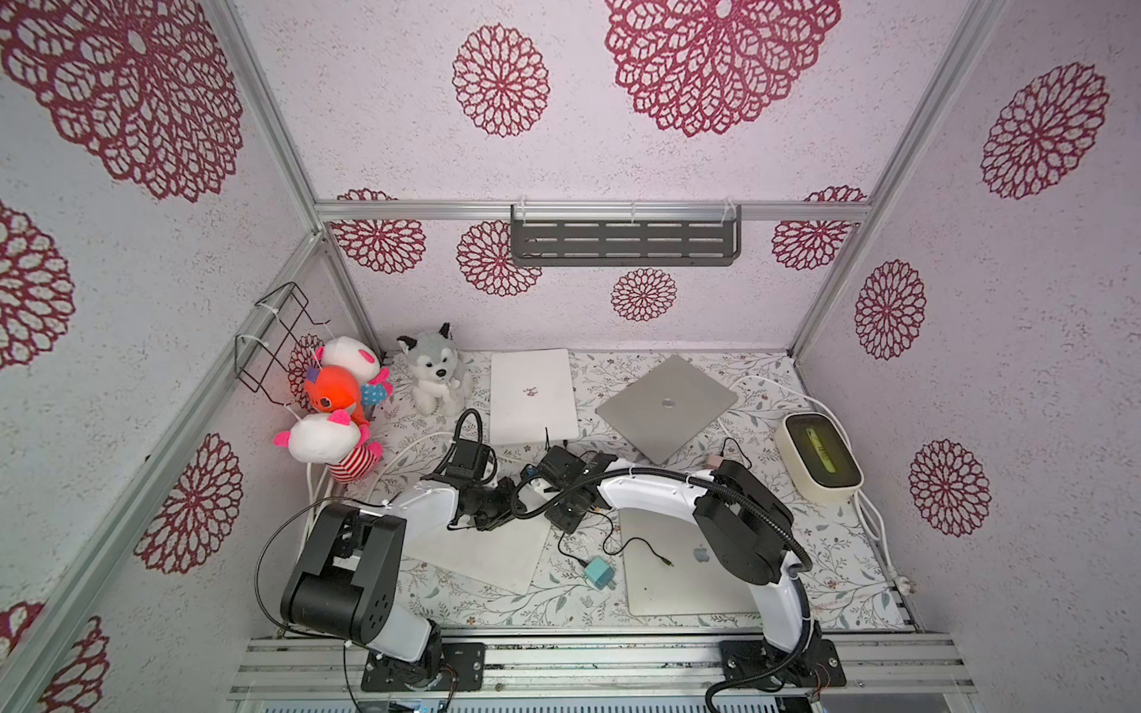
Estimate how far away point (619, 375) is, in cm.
118.9
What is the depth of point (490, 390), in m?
1.14
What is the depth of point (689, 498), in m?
0.55
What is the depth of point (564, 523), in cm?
82.7
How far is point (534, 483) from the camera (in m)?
0.85
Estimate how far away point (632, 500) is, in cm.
64.1
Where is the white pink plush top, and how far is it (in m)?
(350, 353), 0.952 m
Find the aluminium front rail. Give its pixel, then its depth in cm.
(520, 667), 76.9 cm
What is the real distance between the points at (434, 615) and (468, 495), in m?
0.28
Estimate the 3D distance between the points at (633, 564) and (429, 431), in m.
0.56
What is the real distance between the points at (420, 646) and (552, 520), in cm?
29.3
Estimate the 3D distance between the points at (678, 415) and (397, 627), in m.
0.77
